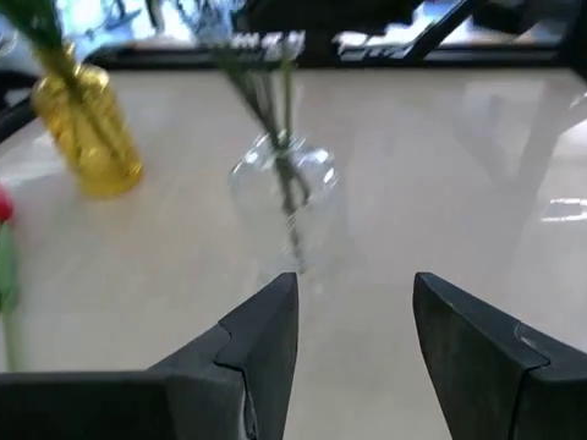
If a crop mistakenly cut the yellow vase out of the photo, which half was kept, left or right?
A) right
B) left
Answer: A
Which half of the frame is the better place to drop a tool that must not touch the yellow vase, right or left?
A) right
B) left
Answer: A
